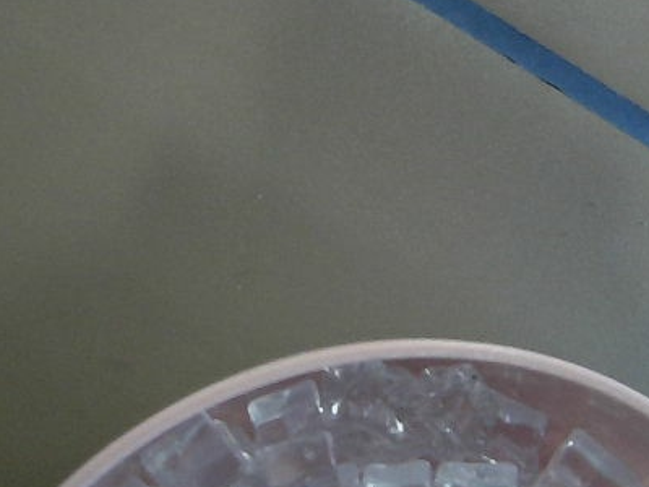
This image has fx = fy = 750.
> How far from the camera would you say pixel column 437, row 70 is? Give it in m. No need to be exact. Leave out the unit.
0.25
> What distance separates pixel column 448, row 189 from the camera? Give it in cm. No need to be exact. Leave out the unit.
25
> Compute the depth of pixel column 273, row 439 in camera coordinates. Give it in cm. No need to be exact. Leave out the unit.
20
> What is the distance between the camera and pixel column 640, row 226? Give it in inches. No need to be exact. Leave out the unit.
10
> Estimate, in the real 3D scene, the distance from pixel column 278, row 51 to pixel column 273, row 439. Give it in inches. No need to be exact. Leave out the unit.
5
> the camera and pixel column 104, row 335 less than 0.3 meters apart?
Yes.
